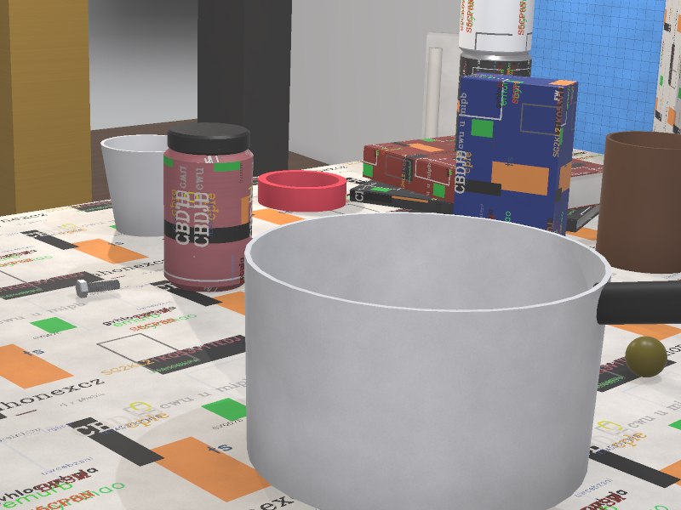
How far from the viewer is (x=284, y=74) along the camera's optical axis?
3636 millimetres

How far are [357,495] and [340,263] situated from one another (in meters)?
0.188

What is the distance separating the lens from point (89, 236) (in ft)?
3.771

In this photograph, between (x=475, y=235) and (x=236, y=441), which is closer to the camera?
(x=236, y=441)

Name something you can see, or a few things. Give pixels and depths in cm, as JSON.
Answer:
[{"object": "box", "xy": [515, 150], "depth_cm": 103.9}]

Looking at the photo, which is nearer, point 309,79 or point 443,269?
point 443,269

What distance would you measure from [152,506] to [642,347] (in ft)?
1.176

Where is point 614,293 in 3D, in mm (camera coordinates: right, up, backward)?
(140, -20, -646)

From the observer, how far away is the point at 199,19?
3633mm

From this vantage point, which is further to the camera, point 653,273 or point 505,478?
point 653,273

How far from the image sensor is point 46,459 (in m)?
0.694

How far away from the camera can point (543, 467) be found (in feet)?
2.116

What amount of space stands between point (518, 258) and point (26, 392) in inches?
12.42

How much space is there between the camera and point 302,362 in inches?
24.91

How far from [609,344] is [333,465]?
0.340 meters

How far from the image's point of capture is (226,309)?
95.8 cm

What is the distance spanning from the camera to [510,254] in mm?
775

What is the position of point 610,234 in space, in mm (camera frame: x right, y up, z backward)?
(237, 18, -1108)
